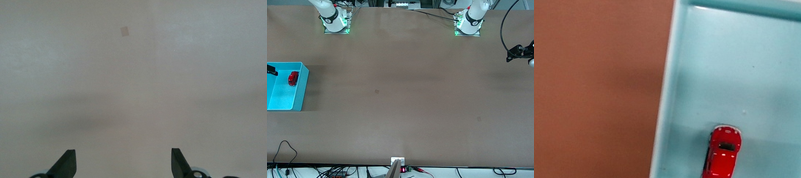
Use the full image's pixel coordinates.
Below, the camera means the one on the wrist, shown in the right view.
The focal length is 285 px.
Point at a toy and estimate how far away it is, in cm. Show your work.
Pixel: (721, 160)
Endpoints: (706, 156), (736, 163)
Span in pixels = sqrt((736 - 706)^2 + (163 - 156)^2) = 31 px
Real span: about 4.4 cm
Distance from the camera = focal length * real span / span in pixels = 285 * 4.4 / 31 = 40.5 cm
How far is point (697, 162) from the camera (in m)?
0.452
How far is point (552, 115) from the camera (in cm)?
45.1
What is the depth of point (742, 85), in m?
0.424
